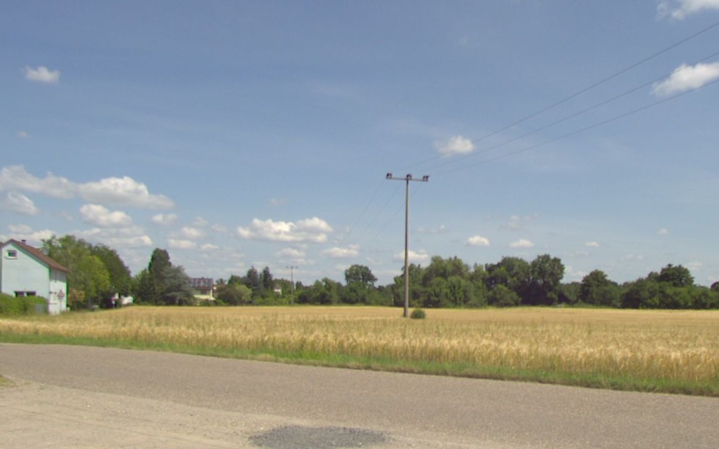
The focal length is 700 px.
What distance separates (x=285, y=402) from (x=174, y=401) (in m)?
1.63

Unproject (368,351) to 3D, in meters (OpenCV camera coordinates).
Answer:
(0.21, 2.88, 16.15)

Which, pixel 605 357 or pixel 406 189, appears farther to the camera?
pixel 406 189

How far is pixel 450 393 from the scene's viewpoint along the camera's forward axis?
401 inches

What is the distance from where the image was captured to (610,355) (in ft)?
40.6

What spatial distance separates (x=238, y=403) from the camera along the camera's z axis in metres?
9.66

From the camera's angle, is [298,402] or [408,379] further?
[408,379]

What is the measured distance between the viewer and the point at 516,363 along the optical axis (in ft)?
44.6

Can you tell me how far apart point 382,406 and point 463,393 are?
1586 mm

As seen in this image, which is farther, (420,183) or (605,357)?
(420,183)

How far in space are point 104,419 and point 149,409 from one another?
2.33 ft

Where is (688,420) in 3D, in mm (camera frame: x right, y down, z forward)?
(3722, 2135, 7452)

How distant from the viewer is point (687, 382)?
32.9ft

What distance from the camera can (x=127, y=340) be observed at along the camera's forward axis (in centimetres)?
2341

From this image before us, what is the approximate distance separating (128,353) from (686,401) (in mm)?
13821

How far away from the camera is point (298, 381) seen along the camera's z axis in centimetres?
1176

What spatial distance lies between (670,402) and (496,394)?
2396 millimetres

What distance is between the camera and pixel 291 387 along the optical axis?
36.5 feet

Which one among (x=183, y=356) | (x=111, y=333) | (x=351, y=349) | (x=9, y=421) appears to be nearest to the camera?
(x=9, y=421)

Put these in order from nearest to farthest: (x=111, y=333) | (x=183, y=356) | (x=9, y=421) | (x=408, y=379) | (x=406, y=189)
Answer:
1. (x=9, y=421)
2. (x=408, y=379)
3. (x=183, y=356)
4. (x=111, y=333)
5. (x=406, y=189)

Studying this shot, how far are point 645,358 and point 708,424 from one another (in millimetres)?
4723

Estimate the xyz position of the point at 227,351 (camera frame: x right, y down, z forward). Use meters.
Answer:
(-3.59, 3.38, 19.25)

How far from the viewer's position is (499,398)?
943cm
